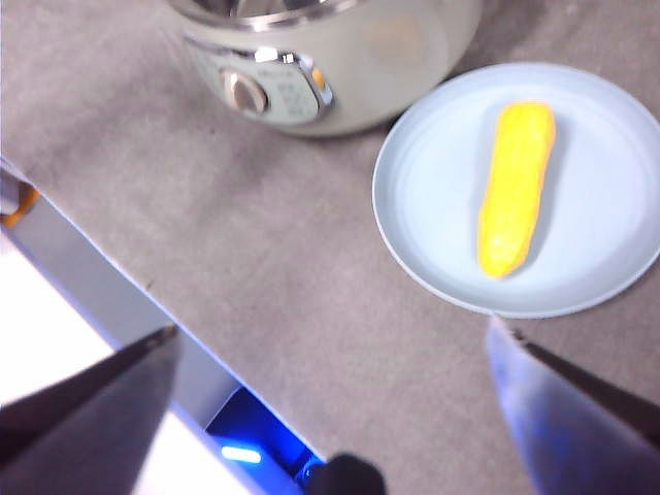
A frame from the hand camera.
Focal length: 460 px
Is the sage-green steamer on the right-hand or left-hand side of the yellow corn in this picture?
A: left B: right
A

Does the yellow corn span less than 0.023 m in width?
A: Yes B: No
B

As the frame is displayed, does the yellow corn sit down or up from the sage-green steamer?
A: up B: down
B

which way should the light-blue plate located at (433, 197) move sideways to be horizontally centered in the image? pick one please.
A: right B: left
B

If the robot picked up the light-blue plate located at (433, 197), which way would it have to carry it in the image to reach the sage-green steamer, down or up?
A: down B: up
B

